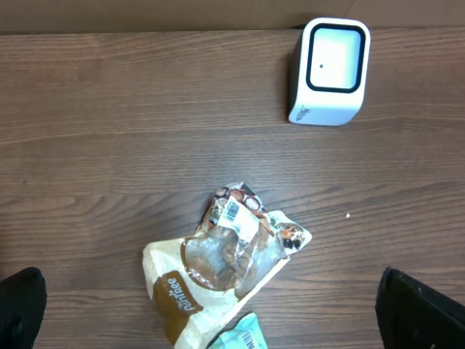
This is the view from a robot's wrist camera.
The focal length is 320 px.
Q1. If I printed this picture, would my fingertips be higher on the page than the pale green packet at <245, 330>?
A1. Yes.

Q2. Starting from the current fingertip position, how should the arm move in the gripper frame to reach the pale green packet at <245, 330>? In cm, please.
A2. In the tool frame, the pale green packet at <245, 330> is offset from the fingertips by 4.8 cm right, 27.4 cm down and 19.7 cm forward.

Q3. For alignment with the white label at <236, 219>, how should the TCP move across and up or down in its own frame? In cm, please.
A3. Aligning the claw with the white label at <236, 219> in gripper coordinates takes 3.8 cm right and 15.6 cm down.

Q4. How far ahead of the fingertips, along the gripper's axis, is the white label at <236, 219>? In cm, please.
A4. Along the tool axis, the white label at <236, 219> sits beyond the tool tip by 26.8 cm.

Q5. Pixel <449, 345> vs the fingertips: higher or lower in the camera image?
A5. Pixel <449, 345> is lower in the camera image.

